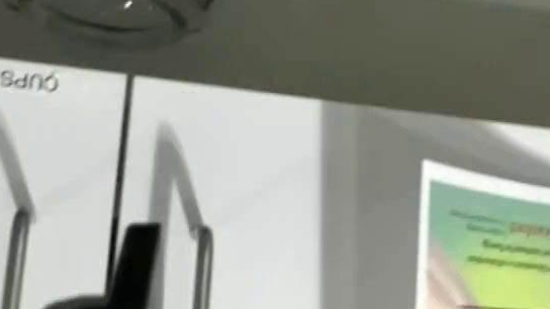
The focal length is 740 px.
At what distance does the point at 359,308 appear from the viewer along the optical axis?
0.37 meters

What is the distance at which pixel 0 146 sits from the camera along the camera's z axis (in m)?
0.35

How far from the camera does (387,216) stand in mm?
382

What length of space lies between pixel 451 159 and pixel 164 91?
0.16m

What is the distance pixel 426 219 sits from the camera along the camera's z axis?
1.262ft

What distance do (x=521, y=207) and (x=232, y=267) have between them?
0.16 meters

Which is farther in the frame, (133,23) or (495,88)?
(495,88)

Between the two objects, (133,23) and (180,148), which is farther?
(133,23)

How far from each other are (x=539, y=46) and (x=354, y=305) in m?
0.61

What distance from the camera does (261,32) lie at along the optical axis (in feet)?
2.58

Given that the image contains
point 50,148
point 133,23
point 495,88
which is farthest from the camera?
point 495,88

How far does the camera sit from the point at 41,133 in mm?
354

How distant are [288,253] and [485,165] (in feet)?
0.40

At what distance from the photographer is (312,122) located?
0.39 metres

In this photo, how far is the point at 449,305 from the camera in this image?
1.228 feet

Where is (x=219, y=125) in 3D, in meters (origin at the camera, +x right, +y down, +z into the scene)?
(-0.028, -0.015, 0.376)

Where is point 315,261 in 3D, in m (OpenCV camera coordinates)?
(0.020, 0.053, 0.369)

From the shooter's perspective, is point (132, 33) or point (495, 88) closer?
point (132, 33)

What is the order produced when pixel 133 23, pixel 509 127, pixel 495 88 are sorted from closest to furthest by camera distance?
pixel 509 127 → pixel 133 23 → pixel 495 88

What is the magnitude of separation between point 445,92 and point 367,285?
499mm

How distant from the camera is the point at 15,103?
0.35 metres

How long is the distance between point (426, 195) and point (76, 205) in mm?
177

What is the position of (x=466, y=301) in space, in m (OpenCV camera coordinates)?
(0.095, 0.074, 0.377)
